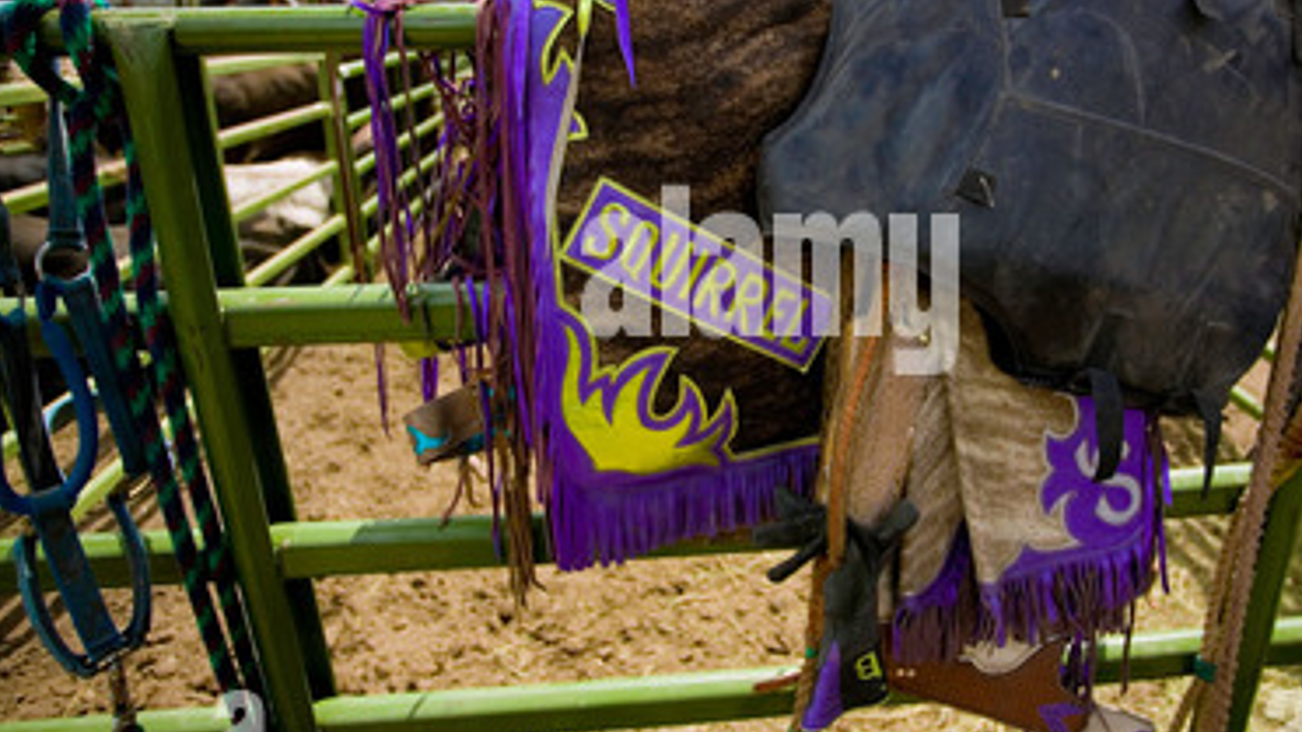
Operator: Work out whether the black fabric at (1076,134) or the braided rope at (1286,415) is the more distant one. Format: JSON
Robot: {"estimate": "braided rope"}
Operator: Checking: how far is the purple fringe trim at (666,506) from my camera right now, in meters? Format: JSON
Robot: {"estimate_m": 1.030}
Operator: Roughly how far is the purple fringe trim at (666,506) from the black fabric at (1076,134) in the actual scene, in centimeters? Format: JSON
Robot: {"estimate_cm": 53.1}
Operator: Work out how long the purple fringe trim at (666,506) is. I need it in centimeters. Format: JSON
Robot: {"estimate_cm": 27.1}
